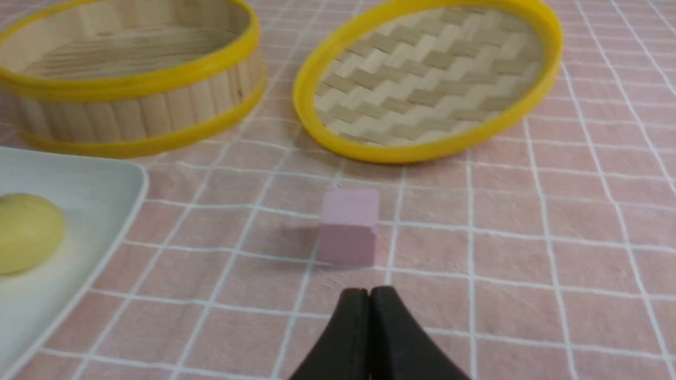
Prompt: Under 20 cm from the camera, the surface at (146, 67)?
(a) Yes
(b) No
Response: b

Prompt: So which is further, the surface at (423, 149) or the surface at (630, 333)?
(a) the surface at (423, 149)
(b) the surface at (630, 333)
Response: a

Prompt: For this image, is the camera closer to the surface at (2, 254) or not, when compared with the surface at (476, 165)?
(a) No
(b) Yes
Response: b

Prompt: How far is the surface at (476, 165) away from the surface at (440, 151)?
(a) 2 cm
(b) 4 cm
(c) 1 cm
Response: b

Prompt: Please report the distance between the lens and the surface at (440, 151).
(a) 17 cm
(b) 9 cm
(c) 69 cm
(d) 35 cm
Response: d

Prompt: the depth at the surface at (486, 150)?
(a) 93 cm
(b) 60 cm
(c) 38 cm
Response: c

